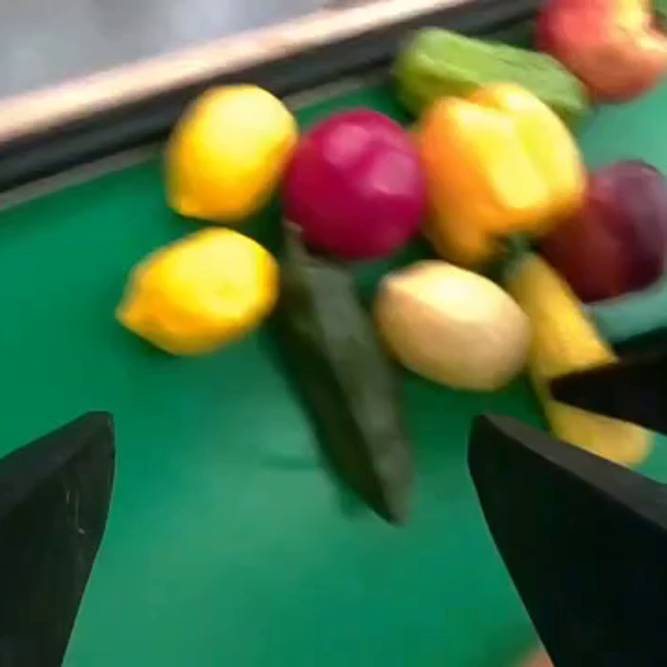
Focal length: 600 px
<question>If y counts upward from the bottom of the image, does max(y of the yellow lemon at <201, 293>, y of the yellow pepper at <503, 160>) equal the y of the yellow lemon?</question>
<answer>no</answer>
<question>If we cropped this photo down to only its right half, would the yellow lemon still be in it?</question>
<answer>no</answer>
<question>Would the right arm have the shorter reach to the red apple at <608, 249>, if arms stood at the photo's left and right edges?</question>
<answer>yes</answer>
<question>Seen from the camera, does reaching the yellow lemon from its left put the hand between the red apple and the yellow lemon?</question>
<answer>no</answer>
